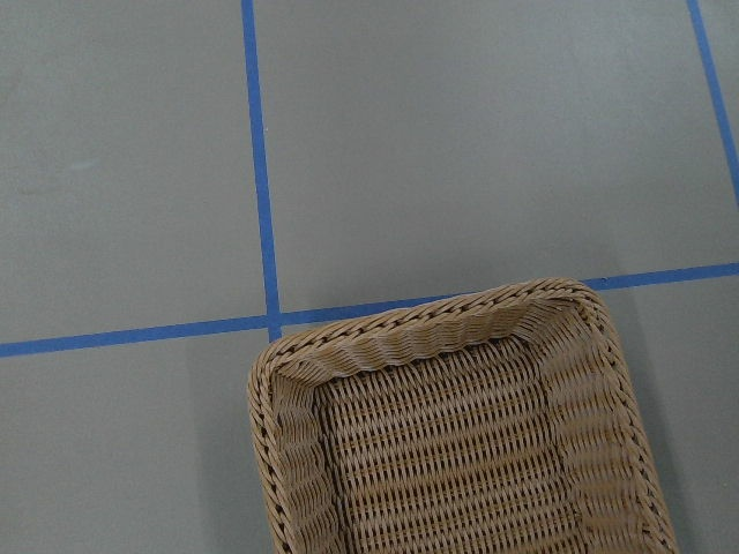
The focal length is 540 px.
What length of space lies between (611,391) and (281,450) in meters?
0.221

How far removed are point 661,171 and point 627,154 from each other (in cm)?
3.2

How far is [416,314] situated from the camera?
13.96 inches

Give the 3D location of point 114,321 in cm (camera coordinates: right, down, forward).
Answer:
(-19.9, 3.3, 41.8)

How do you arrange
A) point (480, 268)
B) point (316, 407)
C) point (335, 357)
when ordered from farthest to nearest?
point (480, 268)
point (316, 407)
point (335, 357)

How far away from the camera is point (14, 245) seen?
0.427 meters

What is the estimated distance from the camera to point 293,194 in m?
0.445

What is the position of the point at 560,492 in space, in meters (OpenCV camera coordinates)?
(0.139, 0.155, 0.389)

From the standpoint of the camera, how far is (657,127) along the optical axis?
471 mm

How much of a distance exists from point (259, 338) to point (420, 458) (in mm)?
153

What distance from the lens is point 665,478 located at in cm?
41.1

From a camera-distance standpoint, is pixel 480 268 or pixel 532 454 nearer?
pixel 532 454

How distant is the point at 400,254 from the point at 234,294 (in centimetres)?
13.7

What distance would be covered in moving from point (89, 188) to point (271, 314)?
0.184 meters

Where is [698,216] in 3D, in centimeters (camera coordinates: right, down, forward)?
(28.0, -5.4, 45.7)

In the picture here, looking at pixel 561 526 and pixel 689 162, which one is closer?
pixel 561 526

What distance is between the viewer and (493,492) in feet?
1.275

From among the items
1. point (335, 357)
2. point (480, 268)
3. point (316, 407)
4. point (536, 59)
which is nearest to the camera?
point (335, 357)

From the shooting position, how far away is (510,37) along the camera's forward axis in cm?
48.3

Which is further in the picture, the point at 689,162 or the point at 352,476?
the point at 689,162

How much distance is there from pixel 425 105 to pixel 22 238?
0.350 meters

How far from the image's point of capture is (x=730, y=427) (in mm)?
423

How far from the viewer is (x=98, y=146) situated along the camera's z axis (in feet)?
1.464
